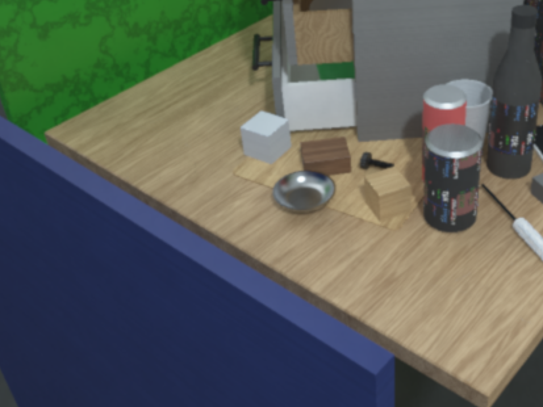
I need to know which of the block at column 266, row 137 and the screwdriver at column 529, row 235 is farther from the camera. Answer: The block is deeper.
i need the depth for the spot at column 182, row 107
A rough figure will do. Answer: Depth: 120 cm.
Compare the depth of the spot at column 320, row 103 and the spot at column 65, row 50; which is closer to the camera? Answer: I'd say the spot at column 320, row 103.
So which is further, the spot at column 456, row 133 or the spot at column 303, row 113? Answer: The spot at column 303, row 113.
For the log: distance between the screwdriver at column 529, row 235 and the spot at column 320, row 103? A rough figure will do. Answer: Around 35 cm, point to point.
What's the camera's distance to the spot at column 316, row 146? A rough figure will do. Answer: I'd say 103 cm.
Where along the depth axis is the spot at column 443, row 63, counting from the camera? A rough figure will do. Answer: 99 cm from the camera.
